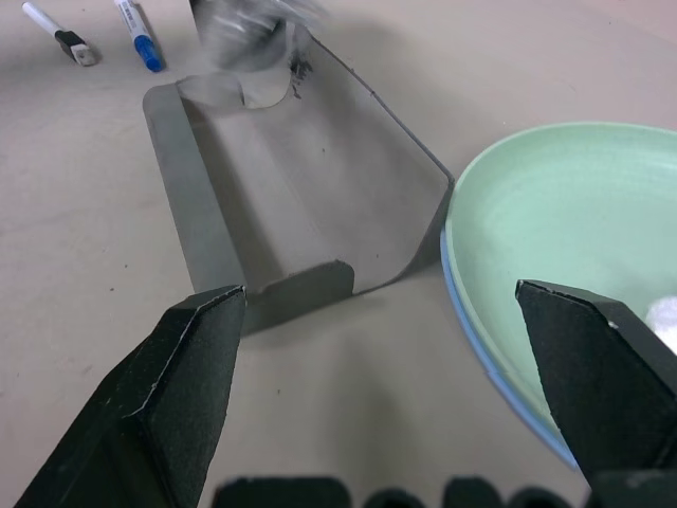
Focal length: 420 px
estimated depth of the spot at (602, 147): 20.6 centimeters
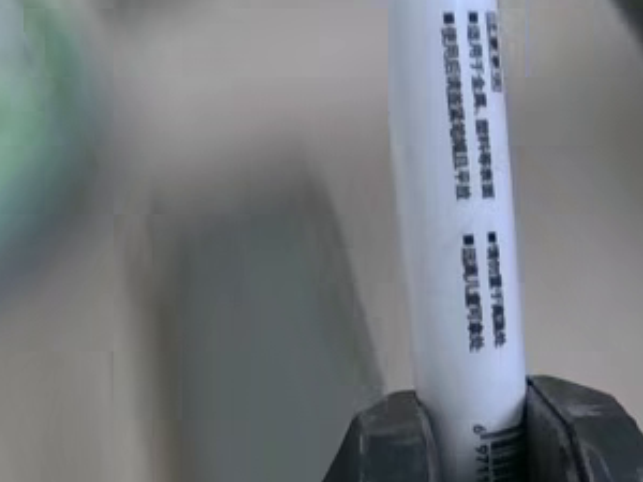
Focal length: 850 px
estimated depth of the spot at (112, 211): 29.1 centimeters
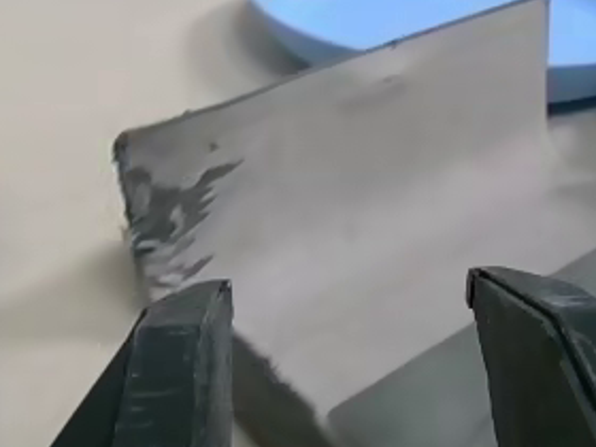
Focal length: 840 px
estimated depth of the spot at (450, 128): 24.0 centimeters
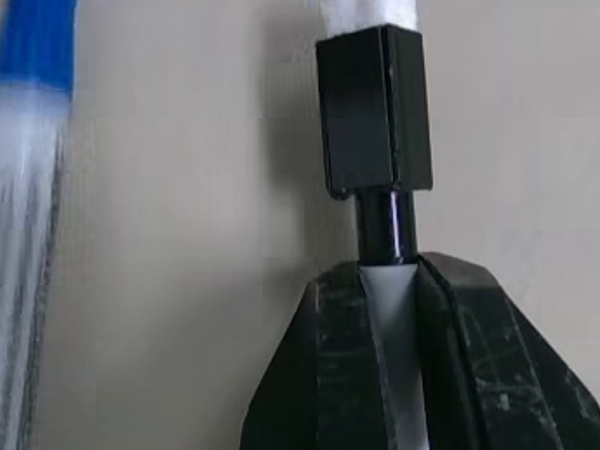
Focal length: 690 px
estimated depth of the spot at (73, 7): 12.5 centimeters
